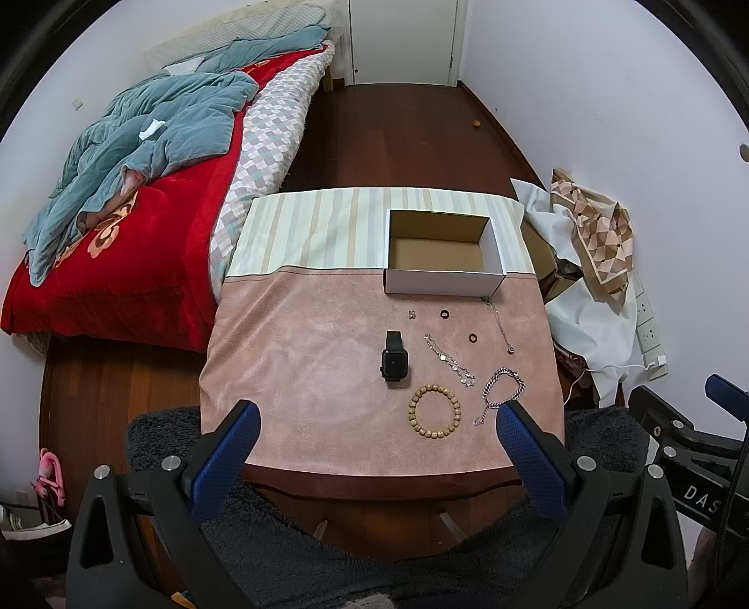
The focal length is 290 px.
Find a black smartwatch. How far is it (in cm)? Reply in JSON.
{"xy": [393, 368], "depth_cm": 36.7}
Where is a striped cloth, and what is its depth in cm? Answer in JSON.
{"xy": [336, 227], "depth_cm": 51.0}
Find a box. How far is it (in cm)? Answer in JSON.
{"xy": [435, 252], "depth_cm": 49.5}
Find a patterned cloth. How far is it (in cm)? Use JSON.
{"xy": [274, 119], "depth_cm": 69.9}
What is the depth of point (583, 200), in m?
0.782
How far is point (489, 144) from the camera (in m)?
1.397
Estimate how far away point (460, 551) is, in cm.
28.9
